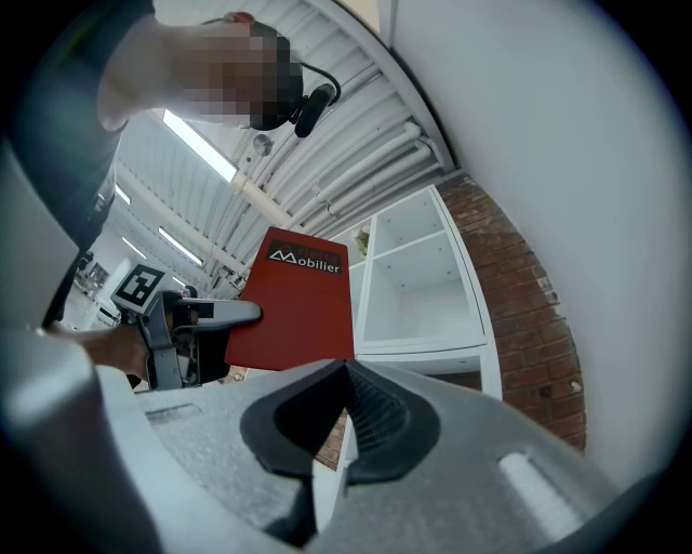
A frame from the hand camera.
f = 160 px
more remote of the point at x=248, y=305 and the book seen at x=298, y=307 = the book seen at x=298, y=307
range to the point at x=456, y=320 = 48.1 cm
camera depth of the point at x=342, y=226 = 172.7 cm
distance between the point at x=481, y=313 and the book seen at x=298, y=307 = 33.4 cm
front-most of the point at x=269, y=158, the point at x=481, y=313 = the point at x=481, y=313
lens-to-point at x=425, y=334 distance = 53.1 cm
